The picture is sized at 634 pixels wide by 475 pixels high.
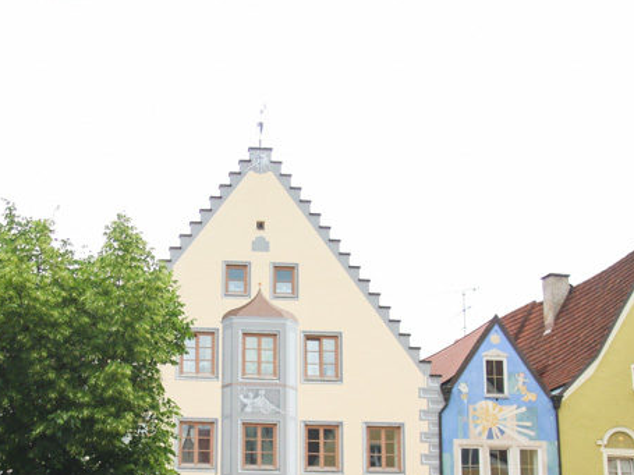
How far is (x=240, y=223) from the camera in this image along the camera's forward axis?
140 ft

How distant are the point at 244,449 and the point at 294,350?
11.5ft

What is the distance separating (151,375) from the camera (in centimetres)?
2315

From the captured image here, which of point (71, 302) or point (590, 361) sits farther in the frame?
point (590, 361)

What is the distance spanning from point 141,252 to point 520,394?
71.0 ft

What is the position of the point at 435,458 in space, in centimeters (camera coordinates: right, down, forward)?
(366, 686, 4155)

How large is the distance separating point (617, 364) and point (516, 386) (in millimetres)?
3460

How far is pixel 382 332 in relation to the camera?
42.6 metres

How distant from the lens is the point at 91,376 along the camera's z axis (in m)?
21.9

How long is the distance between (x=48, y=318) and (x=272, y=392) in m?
19.2

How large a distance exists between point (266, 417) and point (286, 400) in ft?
2.64

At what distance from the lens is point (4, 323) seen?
2201 centimetres

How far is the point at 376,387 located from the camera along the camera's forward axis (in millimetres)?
41870

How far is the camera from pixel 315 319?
4221 cm

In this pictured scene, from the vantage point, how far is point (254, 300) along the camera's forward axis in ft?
137

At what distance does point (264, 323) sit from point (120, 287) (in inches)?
721

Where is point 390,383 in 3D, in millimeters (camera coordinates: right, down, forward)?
(2305, 4586, 42037)

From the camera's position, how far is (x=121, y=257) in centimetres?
2385

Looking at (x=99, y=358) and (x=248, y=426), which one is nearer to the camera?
(x=99, y=358)

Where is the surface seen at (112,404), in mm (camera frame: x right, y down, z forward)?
(-3388, 2767, 21896)

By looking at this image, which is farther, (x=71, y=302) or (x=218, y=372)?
(x=218, y=372)
